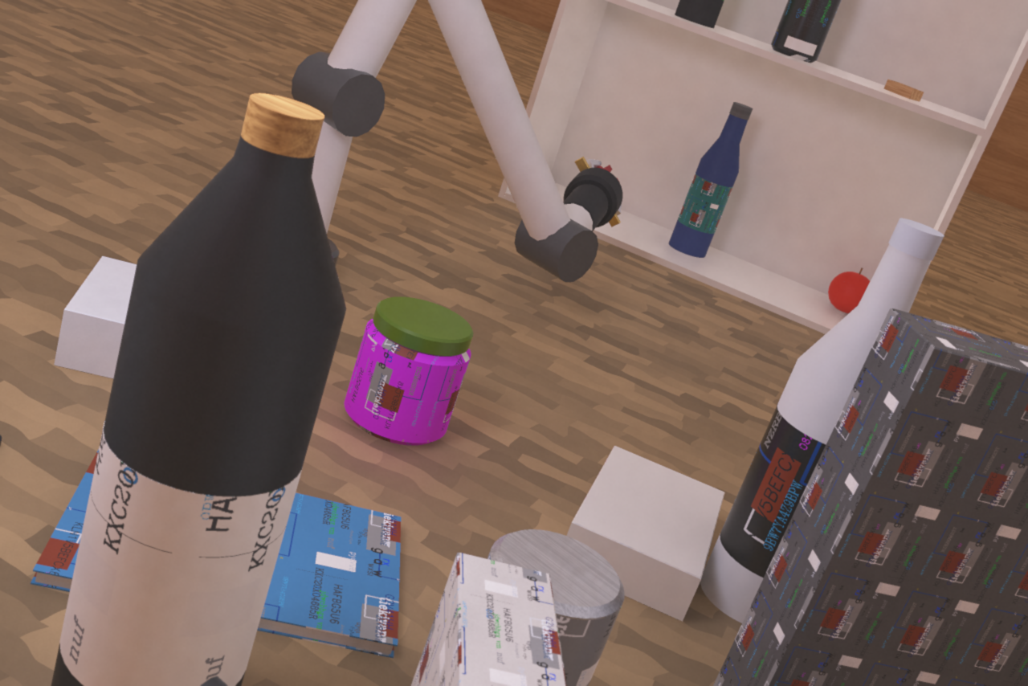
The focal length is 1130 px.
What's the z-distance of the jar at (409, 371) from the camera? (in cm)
86.3 centimeters
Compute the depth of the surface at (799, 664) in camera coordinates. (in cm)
62.9 centimeters
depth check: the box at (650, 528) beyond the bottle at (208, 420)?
yes
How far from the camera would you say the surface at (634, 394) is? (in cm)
114.8 centimeters
